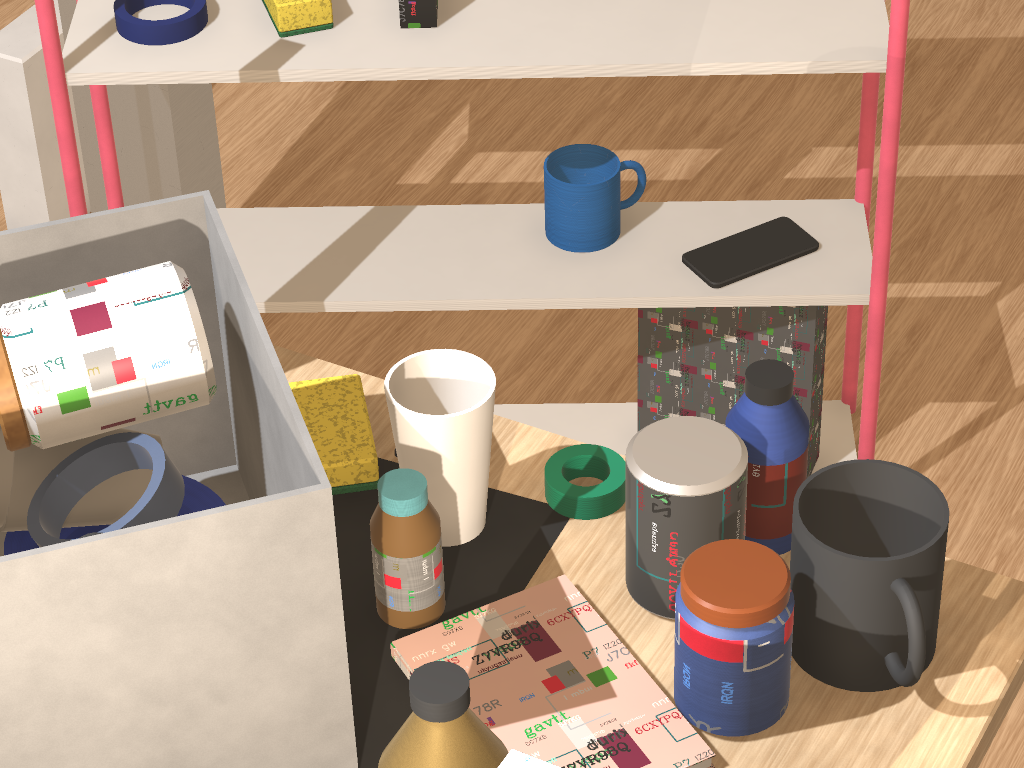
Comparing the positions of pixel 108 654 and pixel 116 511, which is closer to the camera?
pixel 108 654

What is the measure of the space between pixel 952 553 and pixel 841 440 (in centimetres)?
22.3

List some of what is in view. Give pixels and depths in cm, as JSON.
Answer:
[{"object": "can", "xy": [679, 502], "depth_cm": 150.8}, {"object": "jar", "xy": [733, 638], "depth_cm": 143.8}]

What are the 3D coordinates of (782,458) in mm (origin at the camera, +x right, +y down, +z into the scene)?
(167, 46, 1567)

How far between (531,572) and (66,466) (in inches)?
11.91

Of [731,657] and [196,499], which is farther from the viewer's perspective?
[196,499]

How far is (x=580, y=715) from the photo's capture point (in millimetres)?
1495

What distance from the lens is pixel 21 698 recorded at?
136.3 cm

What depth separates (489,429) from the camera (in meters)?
1.589

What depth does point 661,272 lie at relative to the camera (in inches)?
113.22

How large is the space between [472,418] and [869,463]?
9.60 inches

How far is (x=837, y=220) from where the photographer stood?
294.7 centimetres

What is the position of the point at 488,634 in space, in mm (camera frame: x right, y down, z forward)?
(-14, 153, 1551)

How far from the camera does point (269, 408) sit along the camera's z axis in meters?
1.479

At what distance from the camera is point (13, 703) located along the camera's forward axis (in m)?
1.363

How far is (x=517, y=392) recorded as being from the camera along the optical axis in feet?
10.572

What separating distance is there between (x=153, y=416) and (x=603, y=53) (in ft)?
4.117

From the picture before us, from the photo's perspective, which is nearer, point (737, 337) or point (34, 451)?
point (34, 451)
